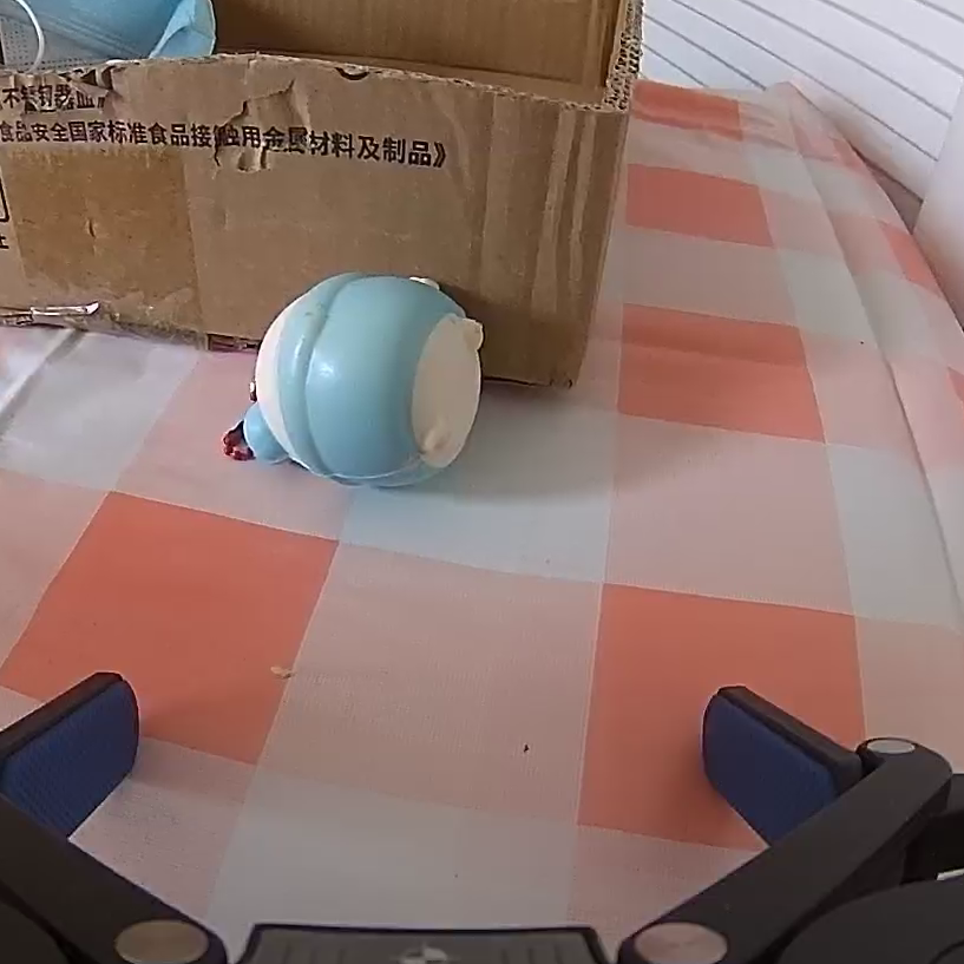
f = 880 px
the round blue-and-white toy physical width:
0.05m
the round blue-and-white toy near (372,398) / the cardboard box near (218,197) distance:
0.07m
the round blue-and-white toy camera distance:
0.17m
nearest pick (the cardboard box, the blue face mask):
The cardboard box
